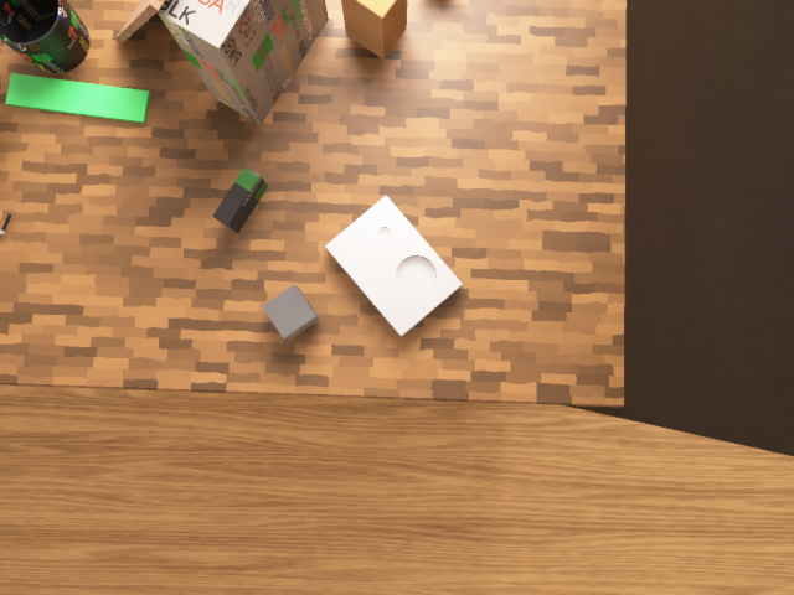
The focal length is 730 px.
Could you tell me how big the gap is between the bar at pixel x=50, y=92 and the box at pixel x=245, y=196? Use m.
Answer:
0.113
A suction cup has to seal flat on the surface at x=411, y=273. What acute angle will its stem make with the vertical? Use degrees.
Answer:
0
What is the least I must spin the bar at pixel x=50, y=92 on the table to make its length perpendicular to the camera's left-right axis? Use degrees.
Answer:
84
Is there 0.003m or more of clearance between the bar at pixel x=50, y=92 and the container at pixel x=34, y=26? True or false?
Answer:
true
